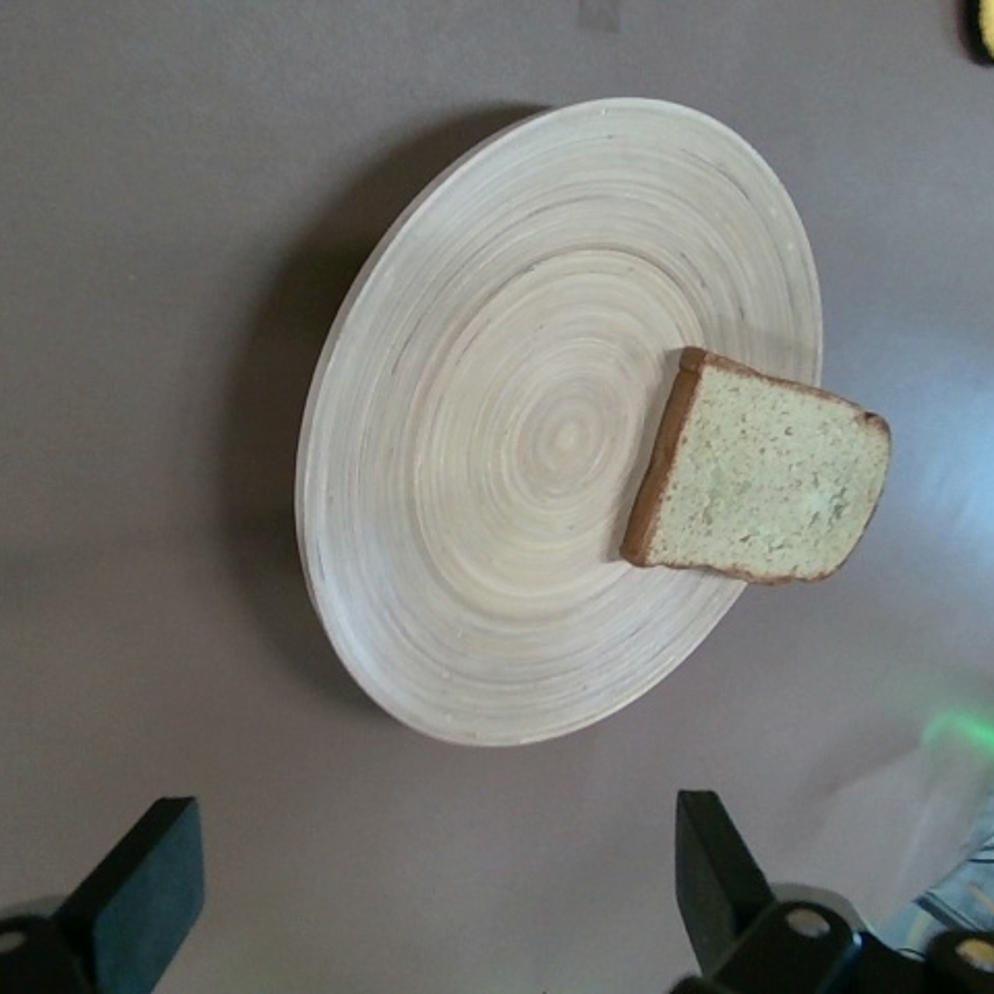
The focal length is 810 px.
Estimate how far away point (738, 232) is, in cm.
38.0
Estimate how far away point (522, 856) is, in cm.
51.9
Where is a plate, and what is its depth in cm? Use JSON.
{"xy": [487, 456], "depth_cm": 36.7}
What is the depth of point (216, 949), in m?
0.40
